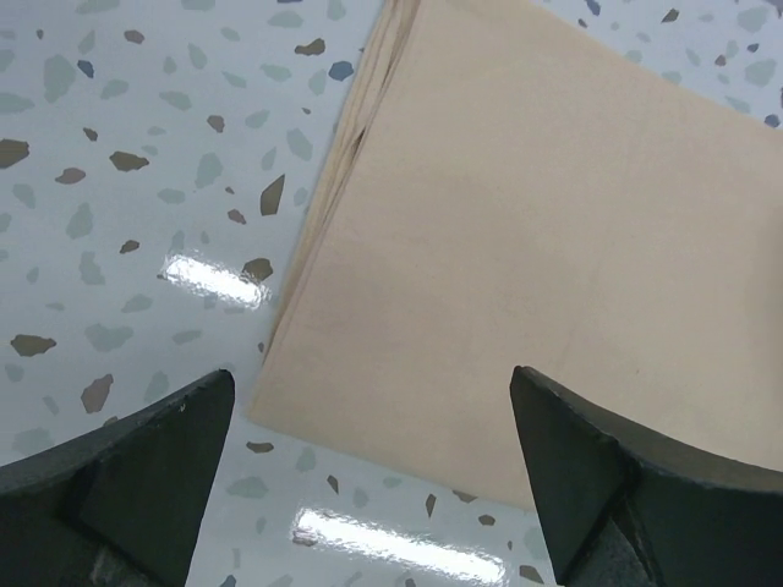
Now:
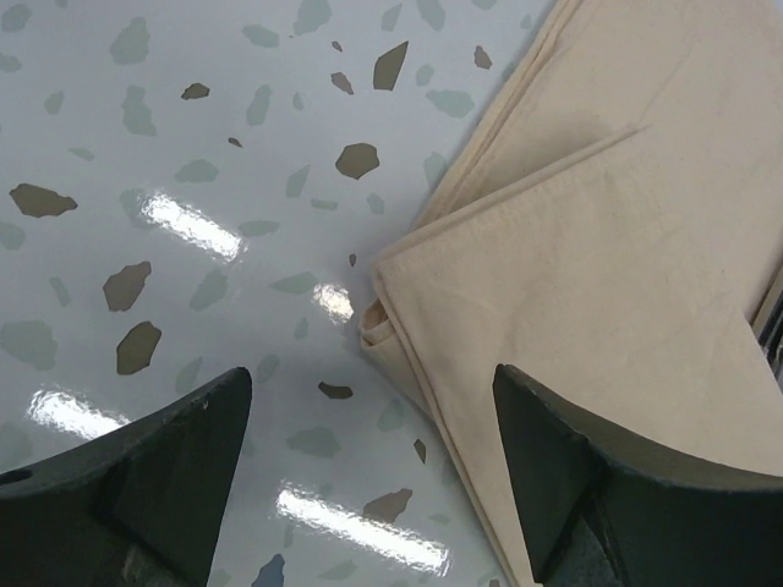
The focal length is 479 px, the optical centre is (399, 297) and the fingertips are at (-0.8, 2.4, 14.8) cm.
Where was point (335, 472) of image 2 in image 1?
[267, 509]
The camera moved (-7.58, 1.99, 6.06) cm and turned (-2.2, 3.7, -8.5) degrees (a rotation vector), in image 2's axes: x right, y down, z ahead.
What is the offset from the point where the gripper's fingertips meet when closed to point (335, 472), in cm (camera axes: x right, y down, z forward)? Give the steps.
In image 1: (267, 509)
Lens distortion: small
Without the rotation = (267, 509) rotated by (2.2, -3.7, 8.5) degrees = (206, 468)
Disparity in x = 206 - 335 = -129 px
Pixels from centre = 206 - 399 = -193 px
Depth = (focal length * move right - pixels from centre * move ahead) / disparity = (479 * (-7.58) - (-193) * 6.06) / (-129) = (-3630.82 - (-1169.58)) / (-129) = -2461.24 / (-129) = 19.1 cm
Right of the camera = (x - centre x) * depth / focal length = (335 - 399) * 19.1 / 479 = -2.6 cm
Down from the camera = (y - centre y) * depth / focal length = (472 - 297) * 19.1 / 479 = 7.0 cm
From the fingertips = (right, down, depth) - fingertips = (-2.6, 7.0, 19.1) - (-0.8, 2.4, 14.8) = (-1.8, 4.6, 4.3) cm
Between the fingers? no
